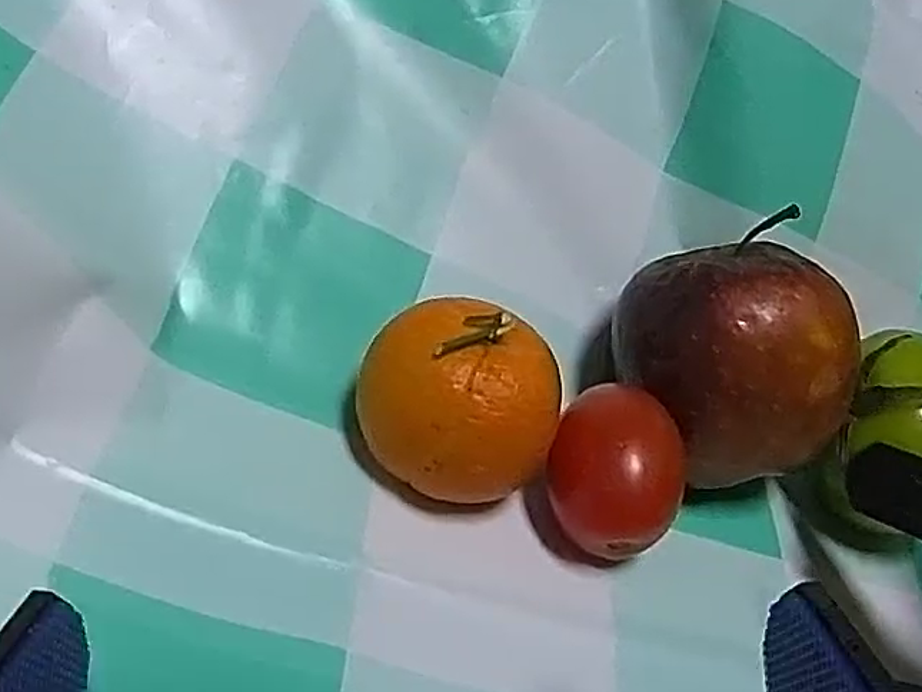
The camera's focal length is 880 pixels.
<question>Would sliding the green apple at (x=921, y=395) rightward in the image start closing the horizontal gap to the small red tomato at (x=619, y=452)?</question>
<answer>no</answer>
<question>If a sheet were pulled sideways across the picture so it covered the small red tomato at (x=619, y=452) before the green apple at (x=921, y=395), which side would it come from, right or left?</question>
<answer>left</answer>
